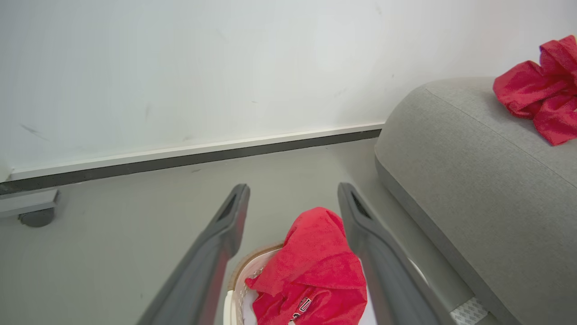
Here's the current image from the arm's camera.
Need depth of the surface at [187, 84] from the camera. Report lengths in cm.
54.0 cm
Please tell me whether the surface at [443, 185] or the surface at [323, 189] is farther from the camera.
the surface at [323, 189]
How far from the camera would you say the surface at [254, 94] is (cm)?
61.6 cm
Report the depth value at the surface at [191, 199]. Report lengths in cm.
60.5 cm
i need the depth for the surface at [246, 176]
Report lengths in cm.
68.4 cm
From the surface at [191, 199], how far is the surface at [443, 185] (cm)?
61.3 cm
Camera-to-surface at [340, 22] range (cm)?
55.6 cm
